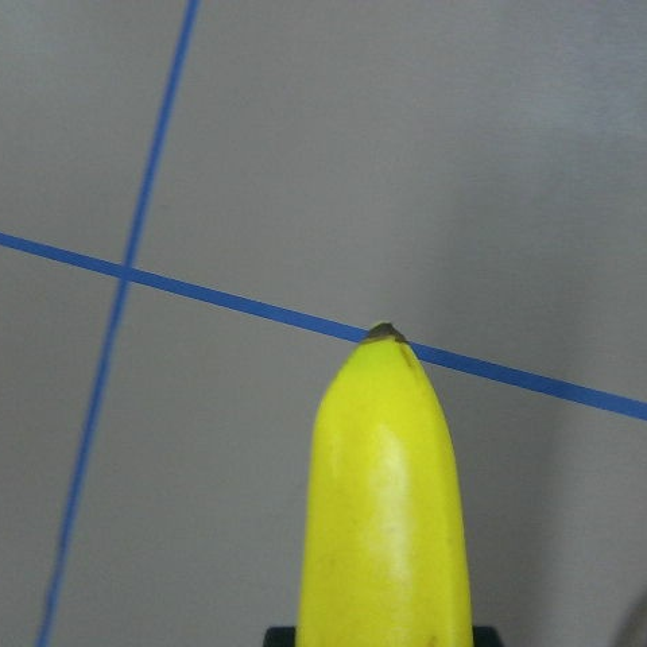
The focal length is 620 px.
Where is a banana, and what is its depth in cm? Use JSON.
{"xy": [384, 560], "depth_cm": 13.2}
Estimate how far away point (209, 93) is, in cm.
47.5
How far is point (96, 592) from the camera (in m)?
0.473
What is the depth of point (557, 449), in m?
0.373
